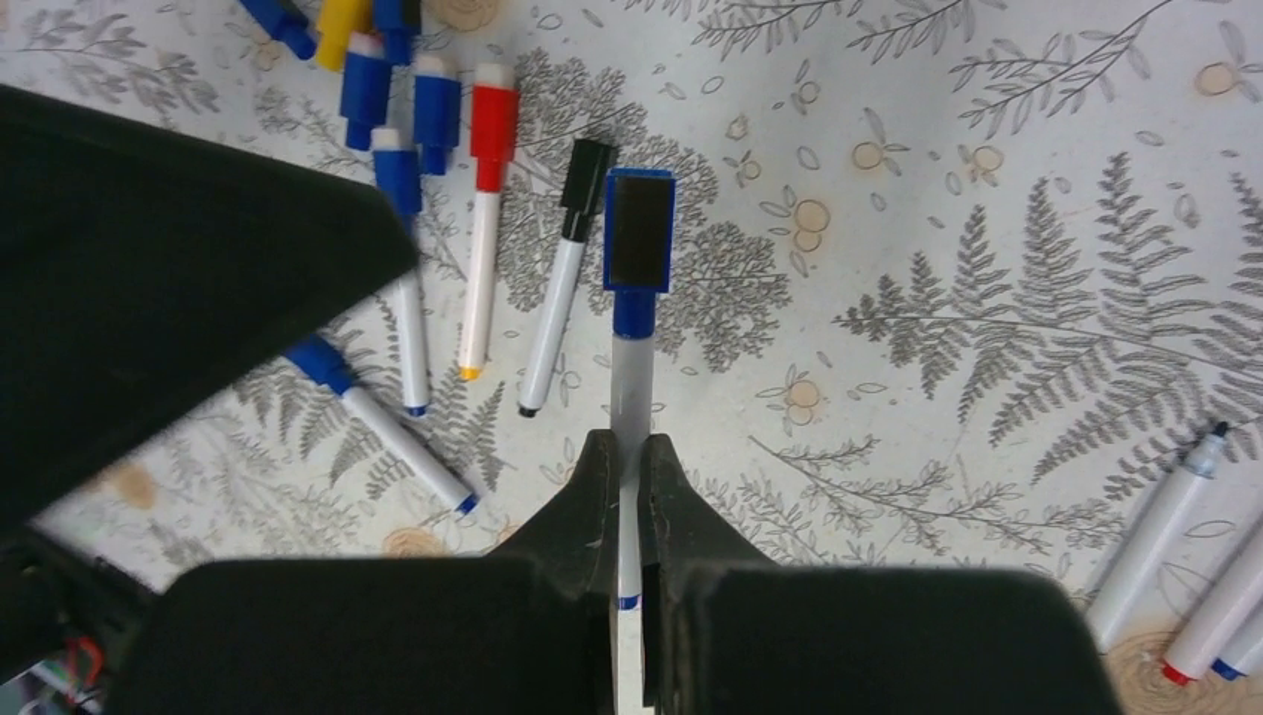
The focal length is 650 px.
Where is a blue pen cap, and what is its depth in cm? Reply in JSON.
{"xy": [340, 380], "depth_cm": 27.0}
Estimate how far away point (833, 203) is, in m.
0.204
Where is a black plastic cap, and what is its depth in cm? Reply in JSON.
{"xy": [590, 155], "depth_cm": 21.2}
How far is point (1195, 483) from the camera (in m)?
0.193
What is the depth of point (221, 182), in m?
0.073
